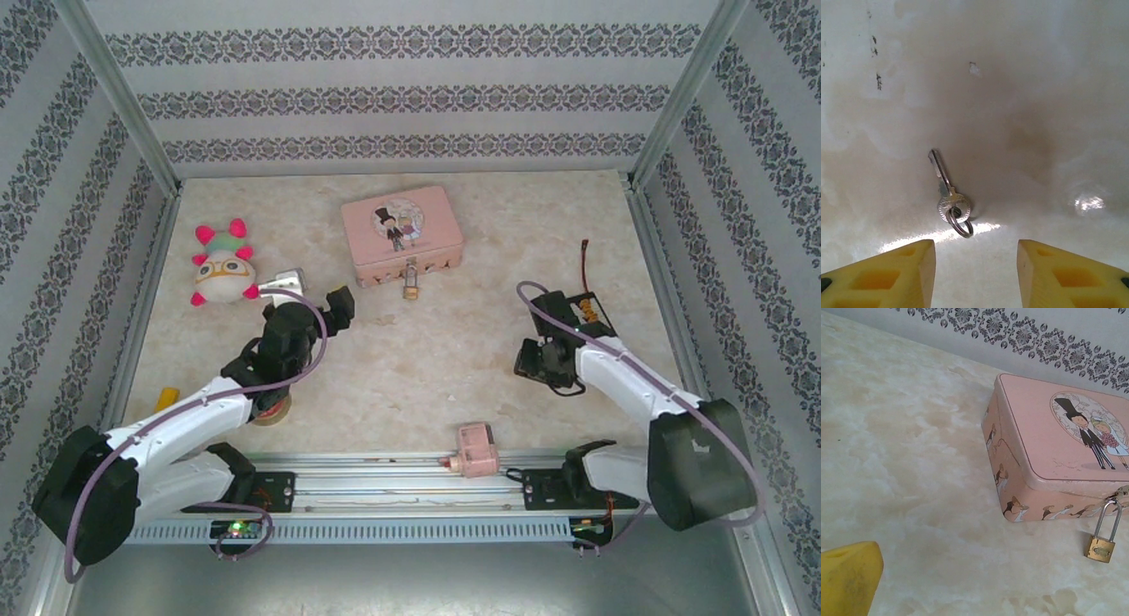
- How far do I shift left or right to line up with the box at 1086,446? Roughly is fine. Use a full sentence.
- Measured left/right from the fingertips, the box at 1086,446 sits 9 cm to the right.
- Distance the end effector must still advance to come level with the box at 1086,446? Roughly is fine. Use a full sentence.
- Along where the gripper points, the separation between its tips and the box at 1086,446 is 21 cm.
